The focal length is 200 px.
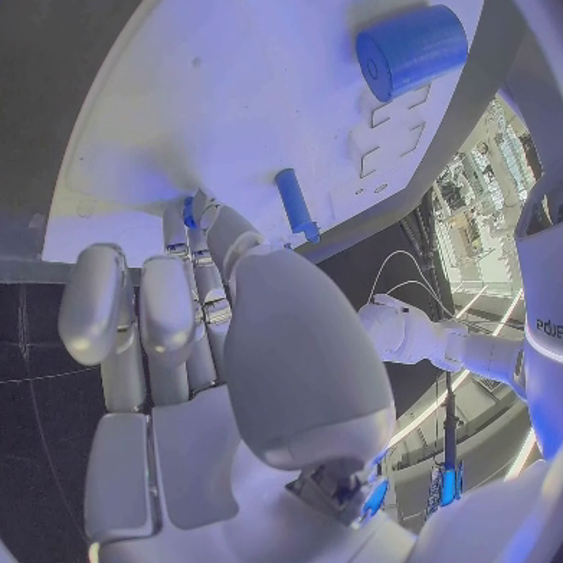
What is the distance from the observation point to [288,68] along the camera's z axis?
0.077 metres

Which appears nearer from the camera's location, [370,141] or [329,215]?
[370,141]

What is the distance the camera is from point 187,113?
0.076 metres

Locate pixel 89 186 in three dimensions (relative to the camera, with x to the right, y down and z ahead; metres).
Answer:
(-0.114, -0.046, 0.074)

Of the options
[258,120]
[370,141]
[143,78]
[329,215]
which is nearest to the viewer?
[143,78]

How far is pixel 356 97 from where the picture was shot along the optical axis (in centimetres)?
10.8

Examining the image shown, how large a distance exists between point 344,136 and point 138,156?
0.503ft

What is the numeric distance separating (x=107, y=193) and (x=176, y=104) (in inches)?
2.77

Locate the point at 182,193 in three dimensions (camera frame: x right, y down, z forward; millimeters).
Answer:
(-73, -53, 127)

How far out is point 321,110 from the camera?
111 mm

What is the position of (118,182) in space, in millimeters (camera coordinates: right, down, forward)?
(-100, -49, 87)

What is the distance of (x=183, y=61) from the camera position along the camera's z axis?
2.08 inches

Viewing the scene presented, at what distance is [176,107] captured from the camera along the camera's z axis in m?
0.070

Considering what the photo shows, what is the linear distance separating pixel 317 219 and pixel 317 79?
20.0cm

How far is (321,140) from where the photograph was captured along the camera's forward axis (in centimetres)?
13.9

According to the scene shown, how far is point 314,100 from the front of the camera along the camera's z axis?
10.1 cm

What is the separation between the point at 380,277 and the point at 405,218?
0.225 metres

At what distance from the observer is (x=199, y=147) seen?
0.099 meters

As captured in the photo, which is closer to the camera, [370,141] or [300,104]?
[300,104]

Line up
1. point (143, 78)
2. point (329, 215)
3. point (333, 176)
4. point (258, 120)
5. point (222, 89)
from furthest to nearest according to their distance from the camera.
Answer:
point (329, 215)
point (333, 176)
point (258, 120)
point (222, 89)
point (143, 78)

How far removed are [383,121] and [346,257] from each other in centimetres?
67.4

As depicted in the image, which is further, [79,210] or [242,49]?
[79,210]

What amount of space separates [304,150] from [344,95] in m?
0.048
